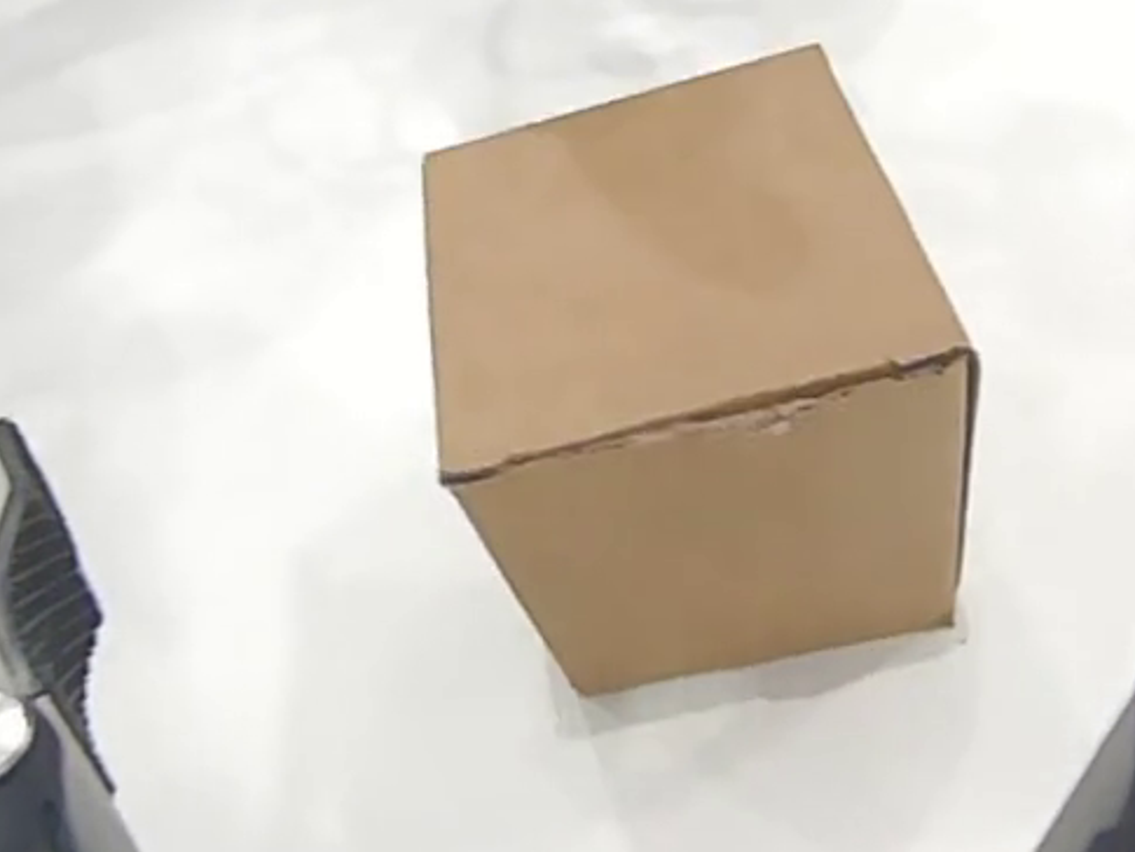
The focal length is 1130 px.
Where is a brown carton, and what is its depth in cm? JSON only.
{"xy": [698, 342], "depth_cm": 17.0}
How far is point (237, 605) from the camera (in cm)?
26.1
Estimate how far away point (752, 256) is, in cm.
17.8
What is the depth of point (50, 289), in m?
0.352
